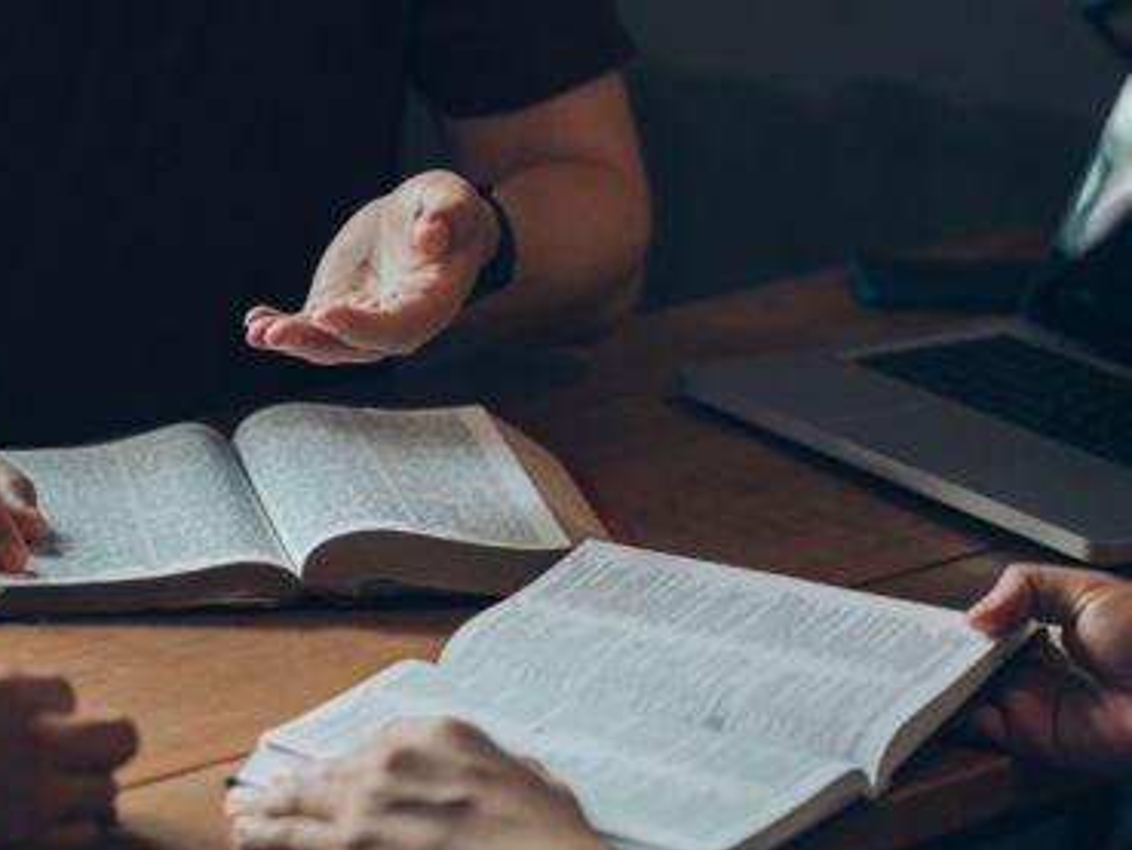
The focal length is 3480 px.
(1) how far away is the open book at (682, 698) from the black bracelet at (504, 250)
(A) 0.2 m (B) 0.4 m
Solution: (B)
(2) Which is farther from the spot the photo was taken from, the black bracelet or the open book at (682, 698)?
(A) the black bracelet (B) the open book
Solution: (A)
